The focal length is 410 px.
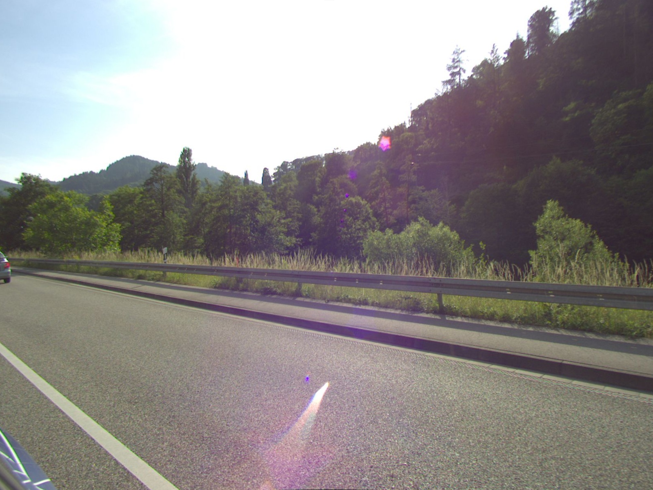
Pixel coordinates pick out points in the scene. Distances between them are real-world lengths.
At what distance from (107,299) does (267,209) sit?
114ft

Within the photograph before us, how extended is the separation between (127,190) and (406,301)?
188 feet

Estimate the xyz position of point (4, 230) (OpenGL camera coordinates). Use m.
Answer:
(-32.07, 1.45, -41.01)

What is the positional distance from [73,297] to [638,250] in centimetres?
6205

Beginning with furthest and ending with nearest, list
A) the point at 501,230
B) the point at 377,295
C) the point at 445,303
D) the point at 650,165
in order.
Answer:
the point at 501,230 > the point at 650,165 > the point at 377,295 > the point at 445,303

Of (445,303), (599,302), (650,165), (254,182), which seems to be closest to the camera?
(599,302)

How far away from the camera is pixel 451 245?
2598cm

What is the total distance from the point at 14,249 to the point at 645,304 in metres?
50.2

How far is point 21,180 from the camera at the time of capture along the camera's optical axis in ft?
144

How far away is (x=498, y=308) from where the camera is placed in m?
6.95

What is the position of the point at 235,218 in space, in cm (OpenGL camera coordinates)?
(-931, 264, -4179)

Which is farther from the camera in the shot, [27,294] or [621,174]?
[621,174]

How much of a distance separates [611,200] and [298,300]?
60.9 m

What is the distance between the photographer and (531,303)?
21.9ft

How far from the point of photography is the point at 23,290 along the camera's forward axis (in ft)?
53.1

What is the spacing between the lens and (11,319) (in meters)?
9.00

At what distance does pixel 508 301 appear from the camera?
22.9 feet

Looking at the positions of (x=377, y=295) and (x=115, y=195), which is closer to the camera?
(x=377, y=295)

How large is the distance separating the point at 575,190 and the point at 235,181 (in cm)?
4658

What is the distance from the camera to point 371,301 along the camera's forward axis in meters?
8.72

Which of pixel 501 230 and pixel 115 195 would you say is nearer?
pixel 115 195

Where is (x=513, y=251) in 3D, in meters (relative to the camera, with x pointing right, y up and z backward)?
(28.86, -1.00, -62.39)

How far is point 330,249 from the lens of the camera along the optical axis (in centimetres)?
7913
